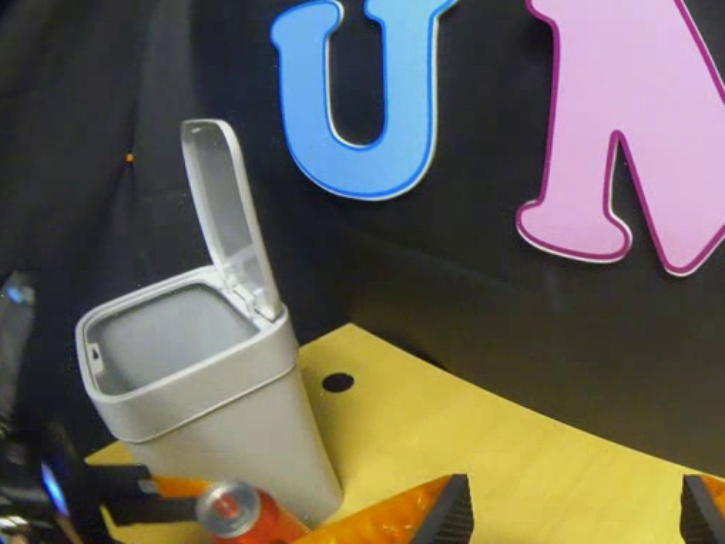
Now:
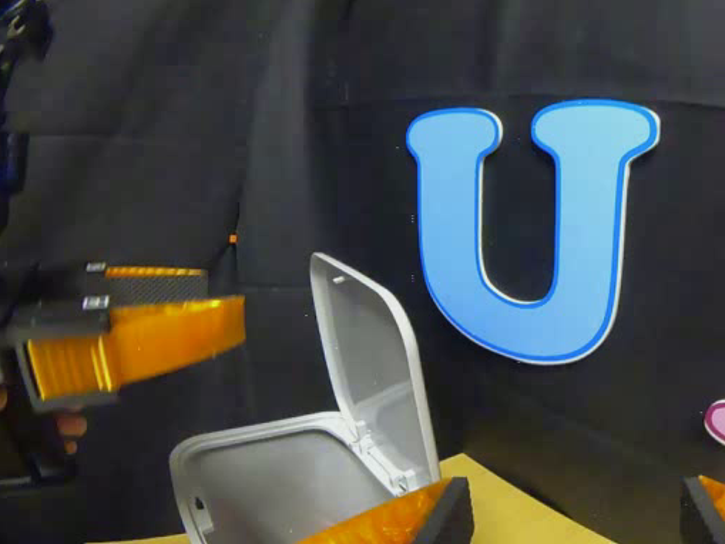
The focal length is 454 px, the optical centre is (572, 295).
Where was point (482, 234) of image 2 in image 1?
[329, 97]
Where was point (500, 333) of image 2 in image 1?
[346, 177]
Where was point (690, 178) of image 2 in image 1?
[493, 27]
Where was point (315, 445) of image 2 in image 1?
[195, 299]
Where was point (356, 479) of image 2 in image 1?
[228, 319]
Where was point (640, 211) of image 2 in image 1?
[449, 56]
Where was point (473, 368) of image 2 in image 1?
[334, 219]
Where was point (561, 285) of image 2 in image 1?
[391, 126]
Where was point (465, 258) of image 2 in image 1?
[316, 119]
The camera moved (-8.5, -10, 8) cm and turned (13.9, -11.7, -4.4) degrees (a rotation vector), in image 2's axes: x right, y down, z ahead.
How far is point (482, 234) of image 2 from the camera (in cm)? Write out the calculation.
In image 1: (329, 97)
Lens distortion: too large to triangulate
Estimated depth ~ 52.2 cm
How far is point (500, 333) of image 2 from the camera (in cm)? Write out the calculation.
In image 1: (346, 177)
Lens distortion: too large to triangulate
Estimated depth ~ 54.7 cm
